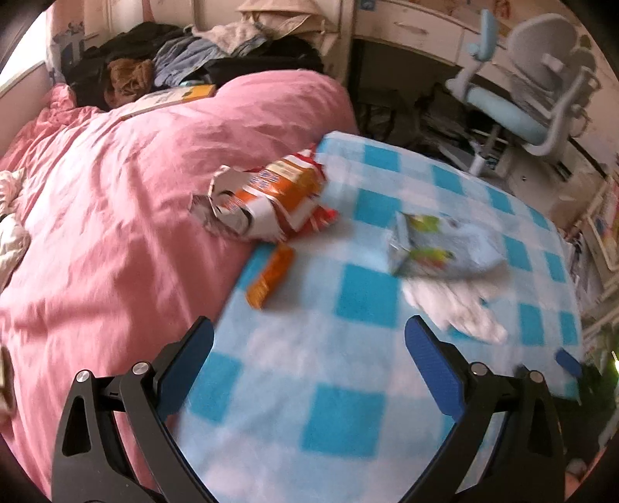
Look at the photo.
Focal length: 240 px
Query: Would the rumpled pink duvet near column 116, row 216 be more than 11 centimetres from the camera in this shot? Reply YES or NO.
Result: YES
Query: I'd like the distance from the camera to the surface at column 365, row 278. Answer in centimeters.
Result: 20.9
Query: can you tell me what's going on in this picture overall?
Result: it's a bedroom-like space with a bed on the left and a cloth-covered surface in front of the gripper, with a few bits of packaging and a crumpled white tissue-like thing lying on it. there's a pile of clothes at the back and an office chair off to the upper right.
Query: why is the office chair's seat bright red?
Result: it isn't red, it's a light blue-grey.
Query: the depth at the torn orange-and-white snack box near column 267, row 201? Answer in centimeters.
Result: 19.5
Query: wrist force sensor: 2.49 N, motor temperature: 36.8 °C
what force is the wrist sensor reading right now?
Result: the wrist force sensor reads 2.49 N.
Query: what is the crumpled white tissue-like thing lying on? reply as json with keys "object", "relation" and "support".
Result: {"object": "crumpled white tissue-like thing", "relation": "on", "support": "checked cloth"}
